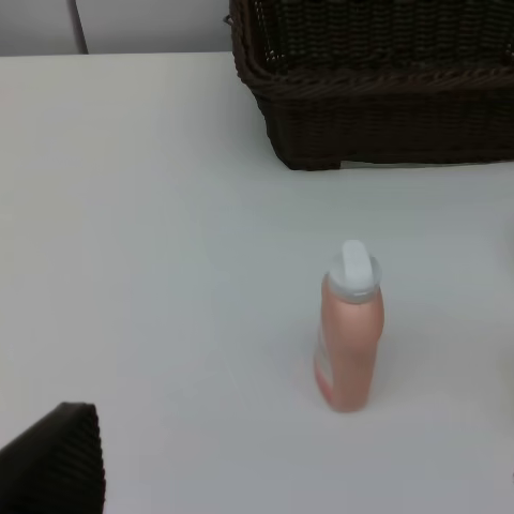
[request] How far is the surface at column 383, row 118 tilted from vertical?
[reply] About 13 deg
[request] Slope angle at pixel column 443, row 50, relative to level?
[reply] About 78 deg
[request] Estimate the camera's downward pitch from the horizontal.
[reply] About 51 deg
